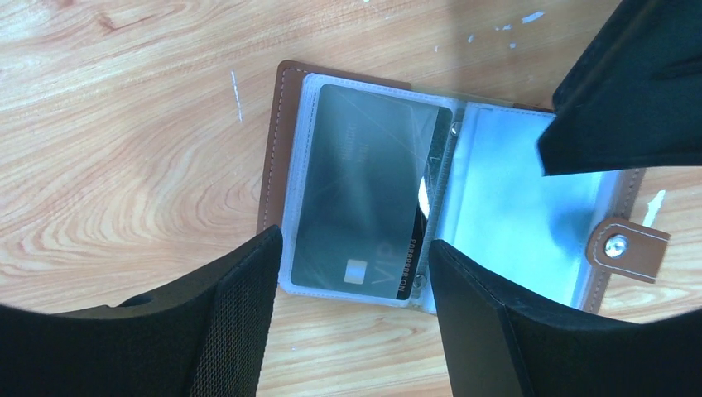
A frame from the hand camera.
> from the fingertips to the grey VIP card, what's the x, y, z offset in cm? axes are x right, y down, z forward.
[0.7, -4.8, -0.6]
